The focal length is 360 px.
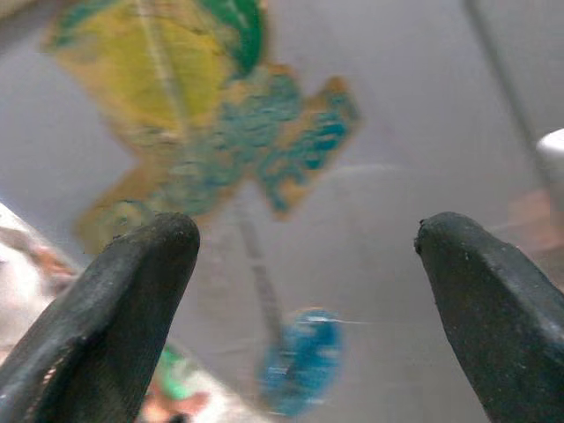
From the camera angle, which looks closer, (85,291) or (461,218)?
(85,291)

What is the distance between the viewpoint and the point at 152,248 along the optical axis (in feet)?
0.248

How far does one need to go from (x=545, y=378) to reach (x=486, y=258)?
0.072 ft

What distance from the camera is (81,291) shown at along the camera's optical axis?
0.064 m

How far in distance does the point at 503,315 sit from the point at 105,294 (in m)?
0.072

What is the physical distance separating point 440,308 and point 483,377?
0.073 ft

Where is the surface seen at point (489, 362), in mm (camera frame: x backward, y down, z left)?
(-72, 31, -42)

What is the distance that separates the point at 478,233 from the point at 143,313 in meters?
0.074

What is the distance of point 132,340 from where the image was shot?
6.7cm

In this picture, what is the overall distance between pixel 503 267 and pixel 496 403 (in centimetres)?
2.8

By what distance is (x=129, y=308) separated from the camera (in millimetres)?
65

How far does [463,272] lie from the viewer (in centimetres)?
7.9

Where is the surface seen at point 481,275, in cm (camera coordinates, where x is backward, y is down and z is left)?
(-7.2, 1.4, -4.0)

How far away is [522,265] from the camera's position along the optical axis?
2.70 inches

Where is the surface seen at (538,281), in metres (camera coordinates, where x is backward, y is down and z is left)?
(-0.065, 0.014, -0.047)

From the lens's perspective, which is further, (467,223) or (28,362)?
(467,223)

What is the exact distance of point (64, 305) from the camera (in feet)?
0.204

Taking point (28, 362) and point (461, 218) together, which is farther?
point (461, 218)

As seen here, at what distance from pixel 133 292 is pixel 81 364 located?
0.047 ft

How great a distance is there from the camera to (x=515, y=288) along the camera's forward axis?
6.4 centimetres

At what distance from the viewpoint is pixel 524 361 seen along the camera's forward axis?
0.062m
